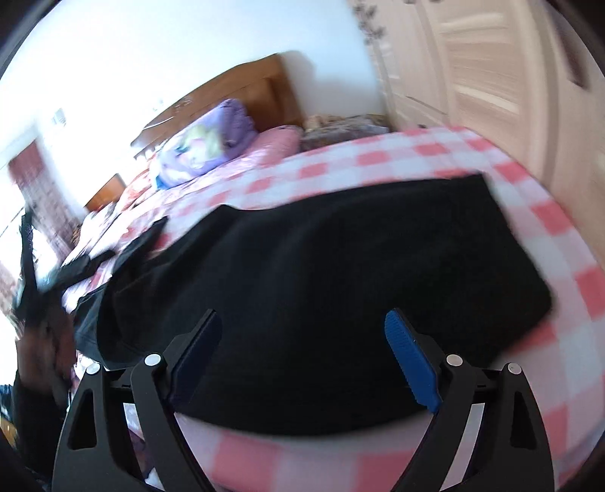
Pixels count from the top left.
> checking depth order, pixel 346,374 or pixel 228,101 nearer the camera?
pixel 346,374
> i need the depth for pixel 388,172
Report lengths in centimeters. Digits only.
33.0
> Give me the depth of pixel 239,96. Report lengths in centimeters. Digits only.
140.3
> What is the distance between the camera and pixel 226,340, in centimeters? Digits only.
21.3
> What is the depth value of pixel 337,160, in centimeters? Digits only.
41.5
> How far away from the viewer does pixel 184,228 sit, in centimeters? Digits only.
46.6
